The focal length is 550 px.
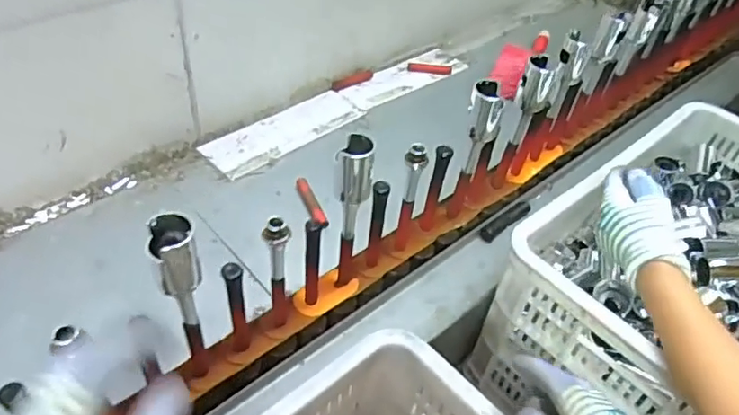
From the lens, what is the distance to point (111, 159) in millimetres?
821

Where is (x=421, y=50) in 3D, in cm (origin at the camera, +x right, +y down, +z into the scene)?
(11.1, -33.7, 118.8)

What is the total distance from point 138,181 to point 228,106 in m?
0.191

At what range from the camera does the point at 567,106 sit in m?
0.904

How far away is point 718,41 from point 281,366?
1293 mm

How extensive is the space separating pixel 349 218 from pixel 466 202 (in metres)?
0.261

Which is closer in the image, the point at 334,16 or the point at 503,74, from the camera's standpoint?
the point at 334,16

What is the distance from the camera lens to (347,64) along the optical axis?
1.066 metres

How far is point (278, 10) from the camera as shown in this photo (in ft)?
2.861

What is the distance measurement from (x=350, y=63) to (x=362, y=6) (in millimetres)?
108

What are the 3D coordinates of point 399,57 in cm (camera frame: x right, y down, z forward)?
(6.3, -31.6, 116.8)

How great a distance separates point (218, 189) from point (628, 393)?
0.615m

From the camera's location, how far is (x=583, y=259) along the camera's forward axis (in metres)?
0.761

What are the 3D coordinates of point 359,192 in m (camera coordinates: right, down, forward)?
(-0.011, -0.016, 0.588)

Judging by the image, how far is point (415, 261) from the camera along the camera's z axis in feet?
2.618

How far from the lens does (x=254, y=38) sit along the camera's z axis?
87.1 centimetres

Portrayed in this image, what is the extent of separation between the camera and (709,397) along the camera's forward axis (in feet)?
1.596

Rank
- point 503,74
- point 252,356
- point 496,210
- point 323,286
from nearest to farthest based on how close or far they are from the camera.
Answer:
point 252,356 < point 323,286 < point 496,210 < point 503,74

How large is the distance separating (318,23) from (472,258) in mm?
476

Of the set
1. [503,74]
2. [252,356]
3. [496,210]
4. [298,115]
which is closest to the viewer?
[252,356]

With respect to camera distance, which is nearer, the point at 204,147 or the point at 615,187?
the point at 615,187

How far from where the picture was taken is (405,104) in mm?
1031

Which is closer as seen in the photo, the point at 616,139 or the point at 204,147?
the point at 204,147
